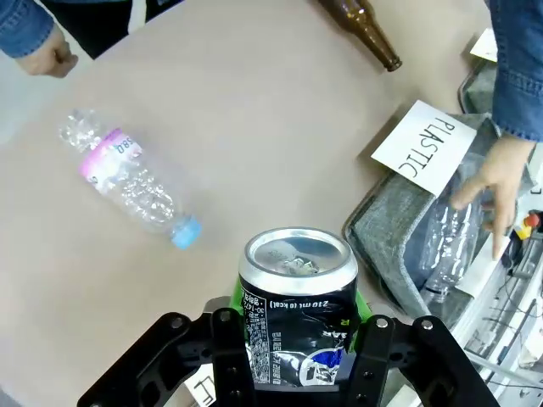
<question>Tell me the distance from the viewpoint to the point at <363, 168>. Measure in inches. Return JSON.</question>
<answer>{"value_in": 14.8}</answer>
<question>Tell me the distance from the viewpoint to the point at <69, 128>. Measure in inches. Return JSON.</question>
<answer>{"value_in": 9.4}</answer>
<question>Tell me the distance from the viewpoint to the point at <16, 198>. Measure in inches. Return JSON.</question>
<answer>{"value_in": 8.8}</answer>
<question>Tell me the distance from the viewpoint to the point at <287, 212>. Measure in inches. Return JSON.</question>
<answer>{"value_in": 13.5}</answer>
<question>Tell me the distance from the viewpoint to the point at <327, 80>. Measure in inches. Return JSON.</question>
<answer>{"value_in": 13.2}</answer>
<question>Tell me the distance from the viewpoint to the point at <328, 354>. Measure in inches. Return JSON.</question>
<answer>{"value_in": 4.6}</answer>
